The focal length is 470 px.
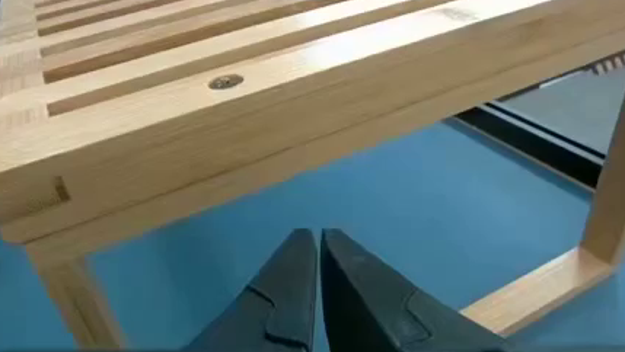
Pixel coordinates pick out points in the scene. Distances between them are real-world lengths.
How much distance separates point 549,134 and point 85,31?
0.346 m

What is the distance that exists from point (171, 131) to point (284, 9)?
8.1 centimetres

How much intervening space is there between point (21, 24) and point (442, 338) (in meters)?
0.199

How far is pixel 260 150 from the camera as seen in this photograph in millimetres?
116

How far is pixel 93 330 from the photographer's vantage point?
0.122 m

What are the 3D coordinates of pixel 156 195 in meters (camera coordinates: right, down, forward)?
(-0.037, 0.005, 0.109)

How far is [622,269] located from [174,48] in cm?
25.0

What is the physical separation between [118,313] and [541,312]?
21.4 centimetres

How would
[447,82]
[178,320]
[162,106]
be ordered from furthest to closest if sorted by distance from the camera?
[178,320] → [447,82] → [162,106]

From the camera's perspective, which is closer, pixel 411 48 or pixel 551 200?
pixel 411 48

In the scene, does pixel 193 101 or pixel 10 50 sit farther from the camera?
pixel 10 50

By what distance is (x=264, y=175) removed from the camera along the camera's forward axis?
0.394 ft

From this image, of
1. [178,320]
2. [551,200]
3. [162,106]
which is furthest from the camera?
[551,200]

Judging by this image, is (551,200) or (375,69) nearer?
(375,69)

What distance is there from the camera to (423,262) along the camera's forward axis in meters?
0.276

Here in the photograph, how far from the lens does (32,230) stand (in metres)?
0.100

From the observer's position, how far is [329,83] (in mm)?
117

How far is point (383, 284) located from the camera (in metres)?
0.079

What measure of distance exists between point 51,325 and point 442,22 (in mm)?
246

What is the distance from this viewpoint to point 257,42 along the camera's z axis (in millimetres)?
133

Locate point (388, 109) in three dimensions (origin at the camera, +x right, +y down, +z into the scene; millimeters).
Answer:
(21, -18, 132)

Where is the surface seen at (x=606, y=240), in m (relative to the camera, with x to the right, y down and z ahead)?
(0.150, 0.033, 0.252)

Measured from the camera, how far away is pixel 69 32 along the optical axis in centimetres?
16.1
